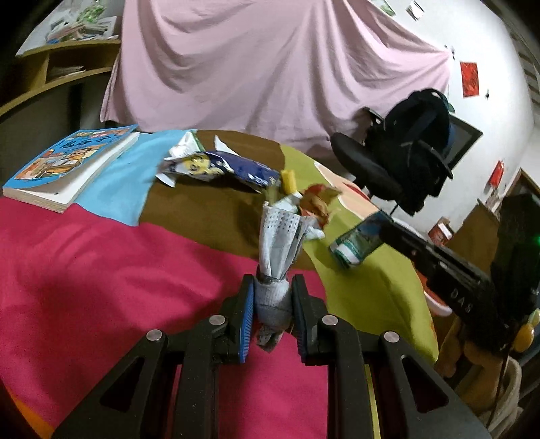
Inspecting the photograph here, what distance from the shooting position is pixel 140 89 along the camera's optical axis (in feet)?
2.091

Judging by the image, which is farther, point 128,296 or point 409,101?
point 409,101

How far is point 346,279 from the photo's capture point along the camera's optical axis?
0.176 metres

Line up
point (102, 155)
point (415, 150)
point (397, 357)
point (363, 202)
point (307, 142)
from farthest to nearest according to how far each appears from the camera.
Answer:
point (307, 142) → point (415, 150) → point (363, 202) → point (102, 155) → point (397, 357)

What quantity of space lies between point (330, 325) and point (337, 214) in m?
0.212

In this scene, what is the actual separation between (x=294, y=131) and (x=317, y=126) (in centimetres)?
13.5

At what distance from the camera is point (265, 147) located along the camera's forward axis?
1.083 feet

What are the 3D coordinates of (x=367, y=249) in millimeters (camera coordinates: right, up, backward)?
(89, -20, -178)

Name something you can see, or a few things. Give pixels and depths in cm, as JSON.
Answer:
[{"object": "green packet", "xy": [356, 241], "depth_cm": 18.1}, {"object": "crumpled grey wrapper", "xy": [275, 257], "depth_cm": 12.0}]

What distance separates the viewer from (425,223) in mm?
1851

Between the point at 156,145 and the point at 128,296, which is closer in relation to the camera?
the point at 128,296

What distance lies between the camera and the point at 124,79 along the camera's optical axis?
55.4 centimetres

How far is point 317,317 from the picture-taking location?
0.081 metres

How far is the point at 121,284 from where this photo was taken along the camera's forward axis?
9.8 centimetres

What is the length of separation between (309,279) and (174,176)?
15.5 cm

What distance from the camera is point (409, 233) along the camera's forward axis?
0.492ft

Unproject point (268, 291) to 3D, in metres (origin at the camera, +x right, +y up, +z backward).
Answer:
(-0.002, -0.034, -0.106)

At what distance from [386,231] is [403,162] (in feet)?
2.271
